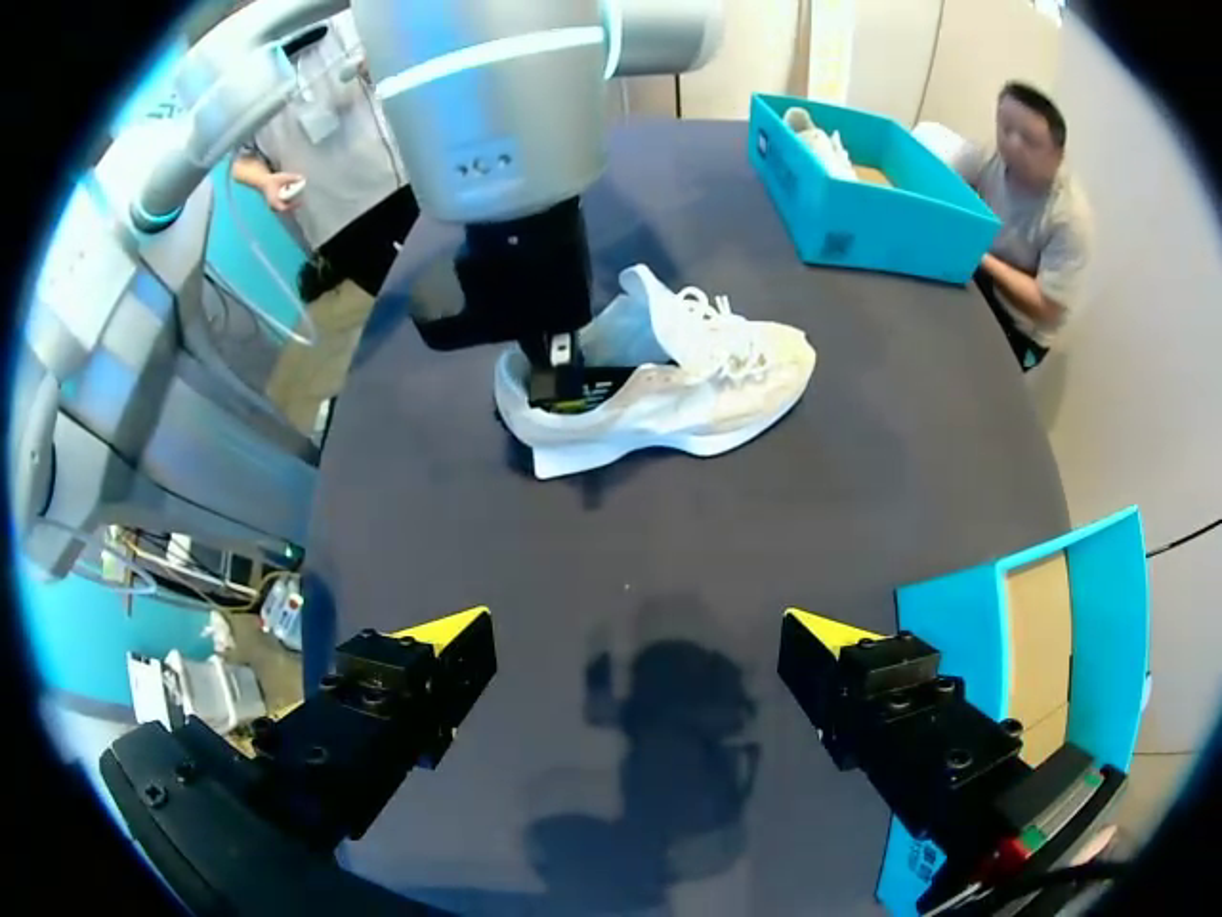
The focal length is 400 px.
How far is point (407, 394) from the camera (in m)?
0.426
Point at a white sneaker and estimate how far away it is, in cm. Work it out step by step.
Location: (697, 400)
Edges: (531, 451), (746, 319)
Apparent span = √((746 - 531)² + (451 - 319)²) = 252 px
Physical span ≈ 21.5 cm
Distance from the camera = focal length · physical span / apparent span = 400 · 21.5 / 252 = 34.1 cm
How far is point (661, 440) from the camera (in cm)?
34.3
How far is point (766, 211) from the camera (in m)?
0.496
